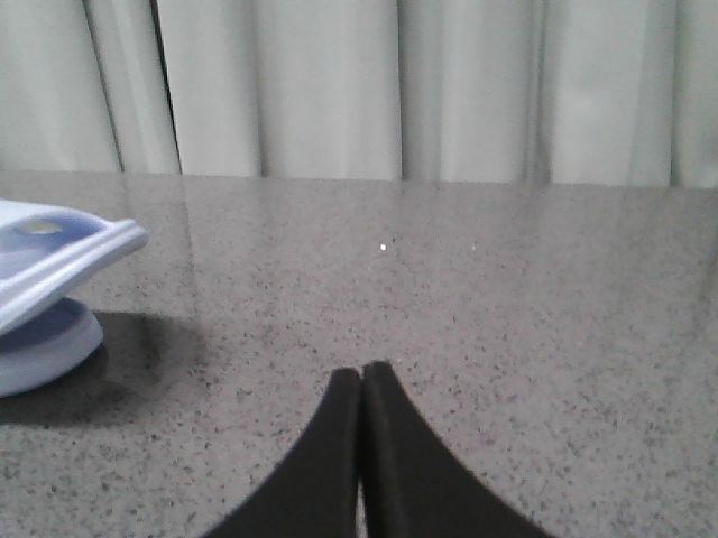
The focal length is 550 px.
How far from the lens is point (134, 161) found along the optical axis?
666 millimetres

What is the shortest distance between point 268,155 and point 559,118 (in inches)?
13.10

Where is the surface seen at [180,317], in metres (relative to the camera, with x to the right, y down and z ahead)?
(-0.114, 0.038, 0.344)

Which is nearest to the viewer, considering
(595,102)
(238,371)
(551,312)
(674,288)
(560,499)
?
(560,499)

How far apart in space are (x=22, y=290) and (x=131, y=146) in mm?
489

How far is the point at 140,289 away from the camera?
37.9 cm

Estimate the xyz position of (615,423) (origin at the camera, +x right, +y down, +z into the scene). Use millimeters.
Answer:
(114, 75, 250)

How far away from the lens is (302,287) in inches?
15.02

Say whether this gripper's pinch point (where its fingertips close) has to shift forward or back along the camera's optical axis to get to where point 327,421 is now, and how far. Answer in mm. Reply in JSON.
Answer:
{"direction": "back", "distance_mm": 28}

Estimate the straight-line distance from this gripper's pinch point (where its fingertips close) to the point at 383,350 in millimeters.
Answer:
191

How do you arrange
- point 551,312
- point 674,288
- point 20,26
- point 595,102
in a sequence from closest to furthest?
point 551,312
point 674,288
point 595,102
point 20,26

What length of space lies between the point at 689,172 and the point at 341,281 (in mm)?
444

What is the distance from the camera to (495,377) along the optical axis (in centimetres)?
28.3

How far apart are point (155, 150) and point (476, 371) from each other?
50.6 cm

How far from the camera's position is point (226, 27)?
586mm

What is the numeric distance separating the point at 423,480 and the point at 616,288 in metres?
0.345

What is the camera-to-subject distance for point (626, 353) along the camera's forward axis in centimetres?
30.3

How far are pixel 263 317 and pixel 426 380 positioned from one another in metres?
0.115

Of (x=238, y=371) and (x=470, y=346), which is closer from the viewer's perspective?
(x=238, y=371)

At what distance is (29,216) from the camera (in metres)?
0.255

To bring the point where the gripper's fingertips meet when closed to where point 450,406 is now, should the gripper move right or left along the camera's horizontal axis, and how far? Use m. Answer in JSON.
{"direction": "right", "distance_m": 0.041}

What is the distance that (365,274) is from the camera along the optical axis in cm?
40.0

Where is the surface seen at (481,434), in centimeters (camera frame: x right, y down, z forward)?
(5.3, 7.9, 24.4)

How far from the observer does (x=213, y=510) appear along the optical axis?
0.207 meters

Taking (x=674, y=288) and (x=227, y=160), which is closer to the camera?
(x=674, y=288)

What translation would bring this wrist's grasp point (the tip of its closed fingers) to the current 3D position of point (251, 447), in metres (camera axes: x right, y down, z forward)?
(-0.049, 0.050, 0.120)
